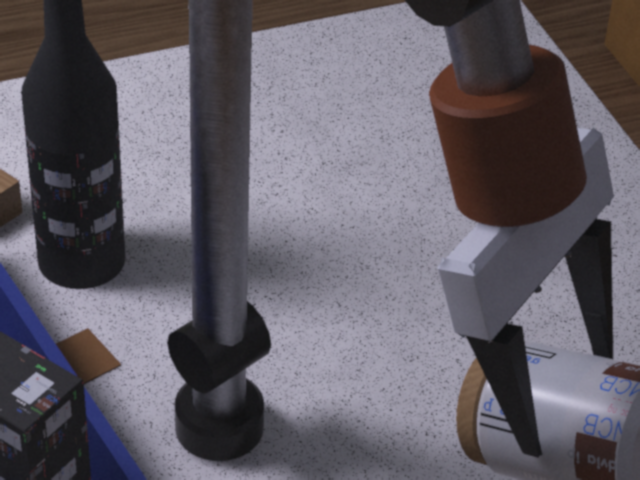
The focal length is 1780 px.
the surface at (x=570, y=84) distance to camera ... 1.76m.
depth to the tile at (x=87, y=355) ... 1.46m.
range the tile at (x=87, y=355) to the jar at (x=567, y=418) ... 0.56m.
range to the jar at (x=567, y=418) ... 1.01m.
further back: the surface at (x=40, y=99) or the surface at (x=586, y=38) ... The surface at (x=586, y=38).
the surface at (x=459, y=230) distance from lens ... 1.59m.
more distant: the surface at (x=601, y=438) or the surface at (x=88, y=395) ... The surface at (x=88, y=395).
